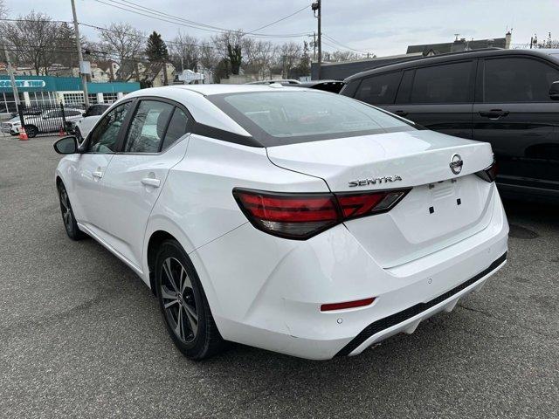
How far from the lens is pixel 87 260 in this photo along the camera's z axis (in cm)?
423

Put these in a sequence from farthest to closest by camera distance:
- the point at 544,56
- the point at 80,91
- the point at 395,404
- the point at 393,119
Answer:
the point at 80,91
the point at 544,56
the point at 393,119
the point at 395,404

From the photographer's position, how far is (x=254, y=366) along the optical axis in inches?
97.0

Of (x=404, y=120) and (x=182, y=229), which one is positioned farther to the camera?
(x=404, y=120)

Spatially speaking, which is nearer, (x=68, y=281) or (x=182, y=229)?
(x=182, y=229)

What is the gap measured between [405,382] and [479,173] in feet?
3.92

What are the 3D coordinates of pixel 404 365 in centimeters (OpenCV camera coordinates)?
(70, 87, 241)

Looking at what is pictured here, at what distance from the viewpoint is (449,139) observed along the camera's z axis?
2.47m

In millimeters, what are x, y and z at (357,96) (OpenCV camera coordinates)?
(1097, -1587, 6035)

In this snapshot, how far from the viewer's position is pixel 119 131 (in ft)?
10.8

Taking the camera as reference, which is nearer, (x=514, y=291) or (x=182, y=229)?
(x=182, y=229)

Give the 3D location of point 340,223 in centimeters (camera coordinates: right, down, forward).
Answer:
(25, 6, 177)

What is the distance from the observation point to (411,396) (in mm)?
2166

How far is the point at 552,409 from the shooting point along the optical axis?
2.03 m

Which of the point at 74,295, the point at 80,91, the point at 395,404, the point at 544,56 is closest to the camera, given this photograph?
the point at 395,404

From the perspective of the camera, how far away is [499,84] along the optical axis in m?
4.49

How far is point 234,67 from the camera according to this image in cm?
7494

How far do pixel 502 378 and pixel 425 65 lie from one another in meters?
3.98

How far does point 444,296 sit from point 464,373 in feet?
1.86

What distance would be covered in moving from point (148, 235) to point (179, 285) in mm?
369

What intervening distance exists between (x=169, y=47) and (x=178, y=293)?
250ft

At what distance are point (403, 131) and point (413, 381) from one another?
139 centimetres

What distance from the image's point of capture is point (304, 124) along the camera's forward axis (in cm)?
245
